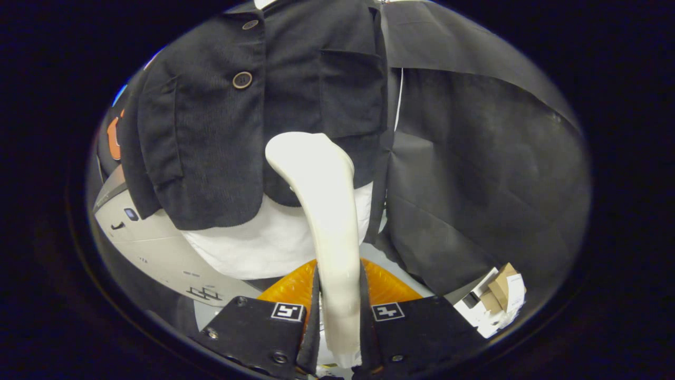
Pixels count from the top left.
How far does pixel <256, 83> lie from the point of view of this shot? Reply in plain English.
12.7 cm from the camera.
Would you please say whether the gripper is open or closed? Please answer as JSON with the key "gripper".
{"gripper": "closed around an object"}
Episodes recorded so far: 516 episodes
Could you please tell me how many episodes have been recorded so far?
So far, 516 episodes have been recorded.
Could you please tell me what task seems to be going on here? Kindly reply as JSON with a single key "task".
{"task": "using a white handheld tool, possibly a steamer, on a dark jacket"}
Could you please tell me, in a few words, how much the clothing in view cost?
Sorry, the photo can't show that.
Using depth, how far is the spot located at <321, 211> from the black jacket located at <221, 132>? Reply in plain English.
That's roughly 14.6 cm.
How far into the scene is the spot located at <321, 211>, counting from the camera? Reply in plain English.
Somewhere near 12.0 cm.
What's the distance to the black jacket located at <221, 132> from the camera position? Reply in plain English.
Close to 13.6 cm.
